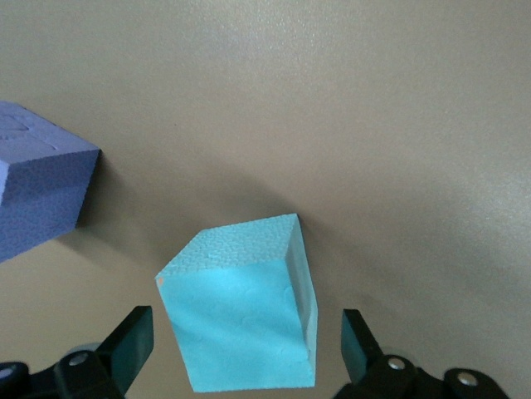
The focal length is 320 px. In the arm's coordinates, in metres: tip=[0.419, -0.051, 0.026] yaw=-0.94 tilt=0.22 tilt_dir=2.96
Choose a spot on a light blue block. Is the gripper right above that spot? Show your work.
Light blue block: at (236, 290)
Spot straight below the gripper: (247, 324)
Offset right in the image ≈ 0.002 m
Offset up in the image ≈ 0.033 m
Image right, in the arm's axes = (cos(yaw), sin(yaw)) = (cos(-0.94), sin(-0.94)) = (0.590, -0.808)
Image up, in the arm's axes = (-sin(yaw), cos(yaw)) = (0.808, 0.590)
Move = offset right · image right + offset up · image up = 0.002 · (0.590, -0.808) + 0.033 · (0.808, 0.590) = (0.028, 0.018) m
New position = tip + move = (0.419, -0.051) + (0.028, 0.018) = (0.447, -0.033) m
Distance to move = √(0.028² + 0.018²) = 0.033 m
Lined up (within 0.02 m)? 0.033 ≥ 0.02, so no
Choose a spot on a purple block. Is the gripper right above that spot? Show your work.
Purple block: at (46, 164)
Spot straight below the gripper: (247, 324)
Offset right in the image ≈ -0.098 m
Offset up in the image ≈ 0.083 m
Image right, in the arm's axes = (cos(yaw), sin(yaw)) = (cos(-0.94), sin(-0.94)) = (0.590, -0.808)
Image up, in the arm's axes = (-sin(yaw), cos(yaw)) = (0.808, 0.590)
Move = offset right · image right + offset up · image up = -0.098 · (0.590, -0.808) + 0.083 · (0.808, 0.590) = (0.009, 0.128) m
New position = tip + move = (0.419, -0.051) + (0.009, 0.128) = (0.428, 0.077) m
Distance to move = √(0.009² + 0.128²) = 0.128 m
Lined up (within 0.02 m)? 0.128 ≥ 0.02, so no
